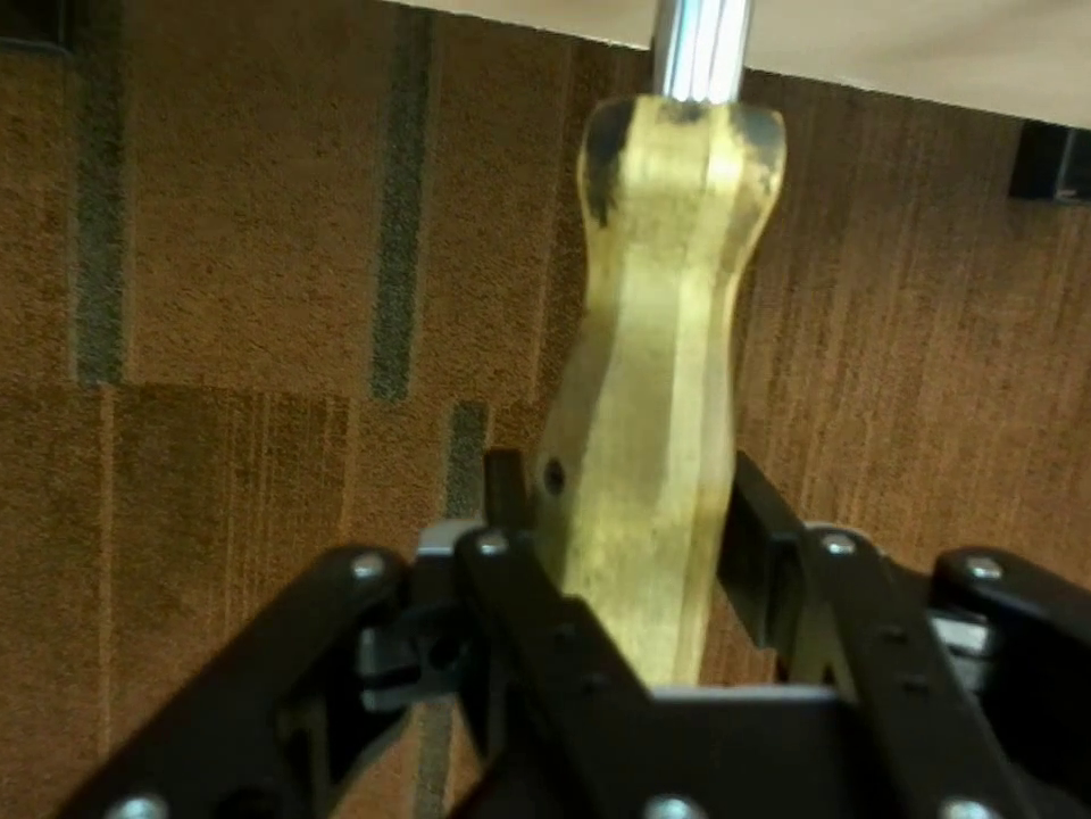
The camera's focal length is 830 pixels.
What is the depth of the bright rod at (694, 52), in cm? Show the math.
Physical span ≈ 1.5 cm
Opposite edges: (654, 52), (744, 52)
Span in the image = 744 - 654 = 90 px
Distance = focal length × physical span / span in the image = 830 × 1.5 / 90 = 13.8 cm
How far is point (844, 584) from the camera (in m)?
0.111
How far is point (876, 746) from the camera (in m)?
0.079
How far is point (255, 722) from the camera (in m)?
0.088
